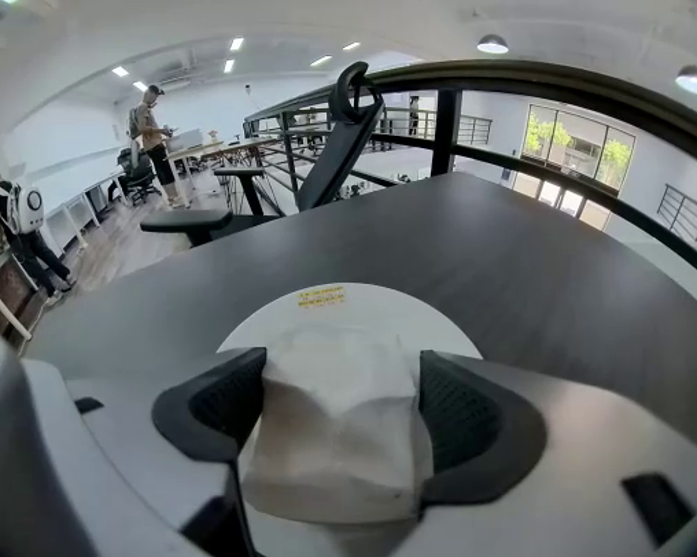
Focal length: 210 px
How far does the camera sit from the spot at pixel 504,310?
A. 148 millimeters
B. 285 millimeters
A.
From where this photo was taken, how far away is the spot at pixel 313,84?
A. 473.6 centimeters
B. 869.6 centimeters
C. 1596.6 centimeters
A.
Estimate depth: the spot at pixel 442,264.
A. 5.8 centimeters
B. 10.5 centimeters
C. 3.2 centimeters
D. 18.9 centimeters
D.
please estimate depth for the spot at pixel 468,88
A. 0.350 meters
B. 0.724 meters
A.
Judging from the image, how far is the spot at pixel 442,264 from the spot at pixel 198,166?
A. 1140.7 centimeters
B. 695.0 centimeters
B.
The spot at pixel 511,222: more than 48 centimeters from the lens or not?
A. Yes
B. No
B.
